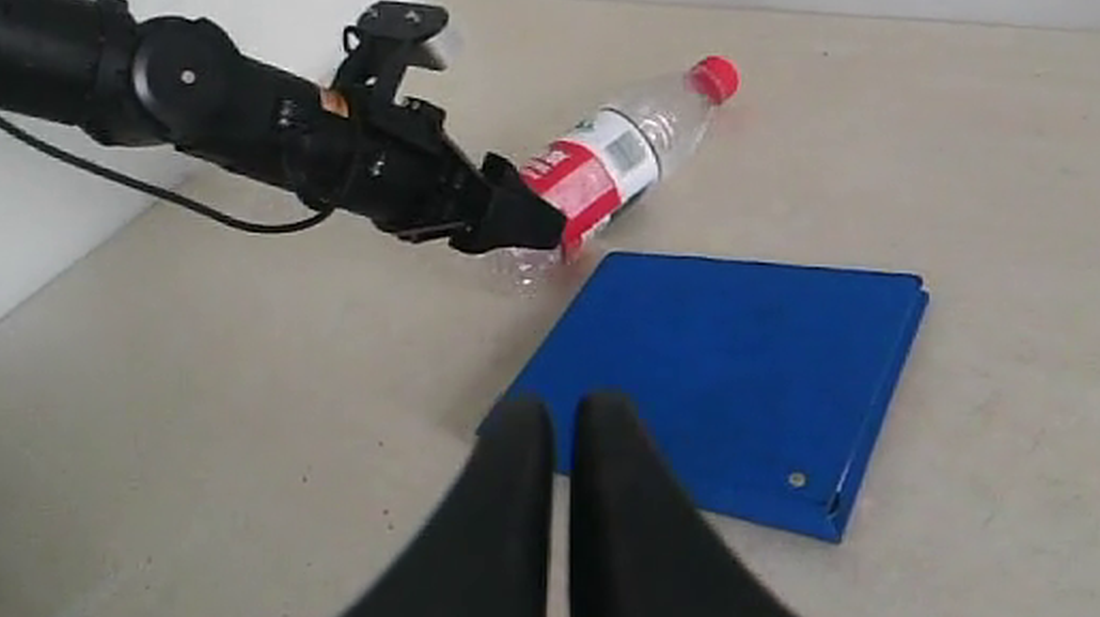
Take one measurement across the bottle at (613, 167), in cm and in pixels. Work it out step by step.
True size: about 6.3 cm
Opposite edges: (577, 125), (640, 198)
Apparent size = sqrt((640 - 577)^2 + (198 - 125)^2) = 96 px
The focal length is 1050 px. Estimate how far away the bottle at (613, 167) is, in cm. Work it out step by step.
Depth = focal length * true size / apparent size = 1050 * 6.3 / 96 = 68.9 cm
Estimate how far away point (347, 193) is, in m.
0.530
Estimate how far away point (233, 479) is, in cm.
62.3
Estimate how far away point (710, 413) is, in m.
0.504
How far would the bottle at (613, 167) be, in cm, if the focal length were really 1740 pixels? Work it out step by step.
Depth = focal length * true size / apparent size = 1740 * 6.3 / 96 = 114.2 cm
